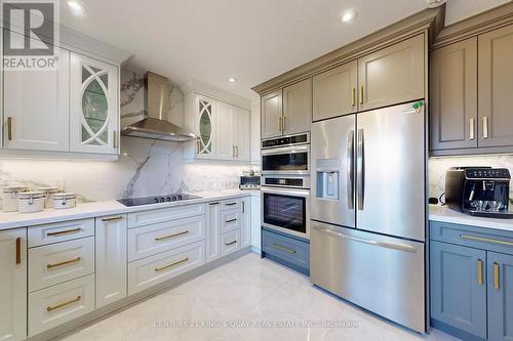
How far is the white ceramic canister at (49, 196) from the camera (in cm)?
176.1
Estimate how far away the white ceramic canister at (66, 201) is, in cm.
172.0
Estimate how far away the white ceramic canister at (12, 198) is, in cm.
156.1
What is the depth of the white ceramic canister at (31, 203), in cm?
153.5
